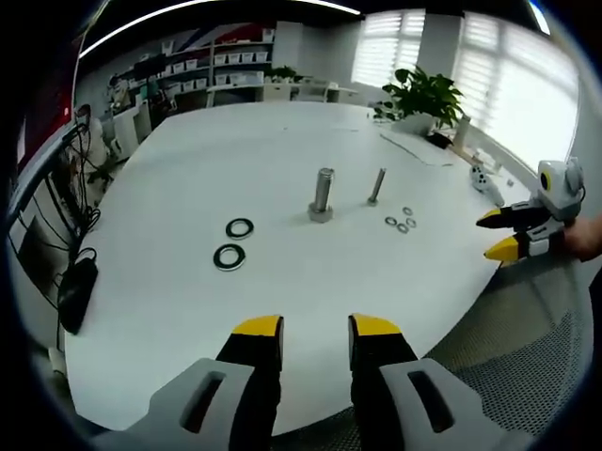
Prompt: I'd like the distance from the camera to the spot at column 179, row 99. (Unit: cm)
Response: 293.8 cm.

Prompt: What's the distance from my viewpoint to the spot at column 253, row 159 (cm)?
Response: 36.9 cm.

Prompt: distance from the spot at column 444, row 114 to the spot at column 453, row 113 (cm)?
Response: 7.0 cm.

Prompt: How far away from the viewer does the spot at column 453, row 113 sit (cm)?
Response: 69.0 cm.

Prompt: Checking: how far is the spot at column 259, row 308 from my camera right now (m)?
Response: 0.167 m.

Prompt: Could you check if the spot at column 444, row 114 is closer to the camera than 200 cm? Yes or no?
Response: Yes.

